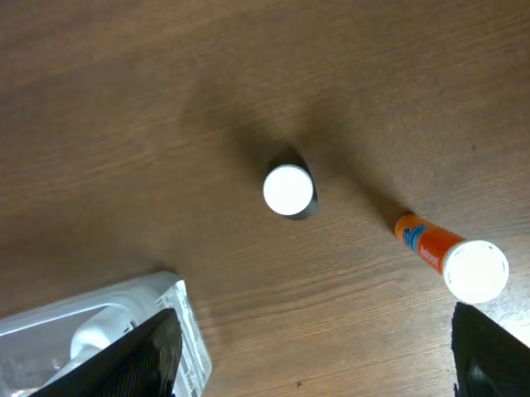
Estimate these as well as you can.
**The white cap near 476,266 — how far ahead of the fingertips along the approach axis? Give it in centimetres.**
8.9 centimetres.

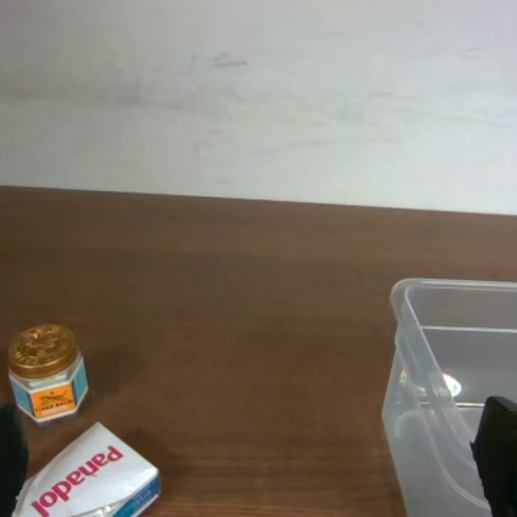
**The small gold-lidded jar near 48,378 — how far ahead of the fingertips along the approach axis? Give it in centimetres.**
14.2 centimetres.

